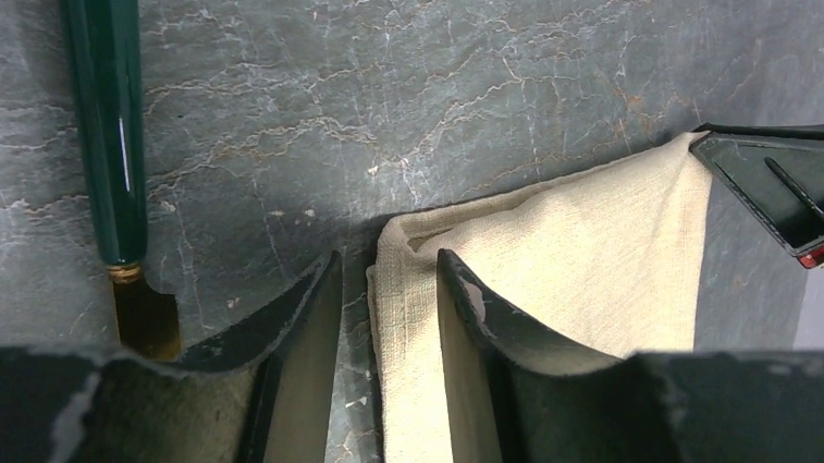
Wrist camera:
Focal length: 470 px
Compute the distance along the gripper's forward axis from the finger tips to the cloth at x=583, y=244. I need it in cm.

Roughly 4.2 cm

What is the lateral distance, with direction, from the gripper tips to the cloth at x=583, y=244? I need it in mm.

Right: 90 mm

